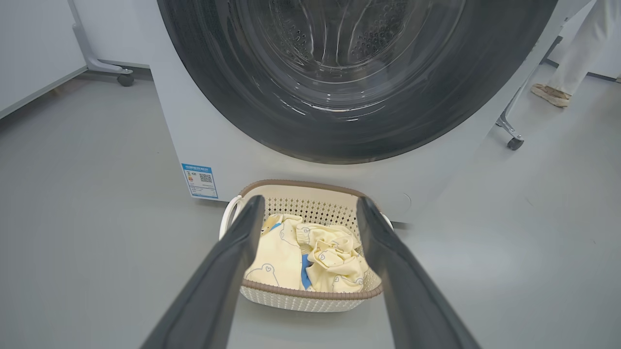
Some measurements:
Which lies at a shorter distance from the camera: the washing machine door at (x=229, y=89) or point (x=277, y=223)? washing machine door at (x=229, y=89)
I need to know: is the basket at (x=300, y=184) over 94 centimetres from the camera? No.
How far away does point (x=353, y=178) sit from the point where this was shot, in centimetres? 51.9
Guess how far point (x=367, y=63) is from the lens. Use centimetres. 39.7
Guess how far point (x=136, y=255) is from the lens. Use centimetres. 50.2
